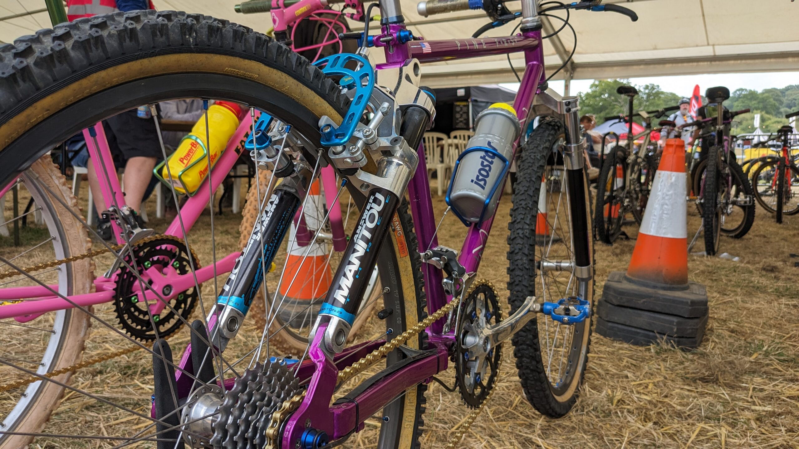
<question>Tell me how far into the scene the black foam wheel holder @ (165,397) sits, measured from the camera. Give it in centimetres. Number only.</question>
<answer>79.9</answer>
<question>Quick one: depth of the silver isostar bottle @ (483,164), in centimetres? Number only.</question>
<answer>126.0</answer>
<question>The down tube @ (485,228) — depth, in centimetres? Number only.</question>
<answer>130.9</answer>
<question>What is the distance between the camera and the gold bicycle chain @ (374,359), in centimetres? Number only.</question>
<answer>98.1</answer>
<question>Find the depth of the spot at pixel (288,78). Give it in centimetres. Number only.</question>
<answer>84.5</answer>
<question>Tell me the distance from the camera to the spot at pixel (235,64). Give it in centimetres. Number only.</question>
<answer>78.3</answer>
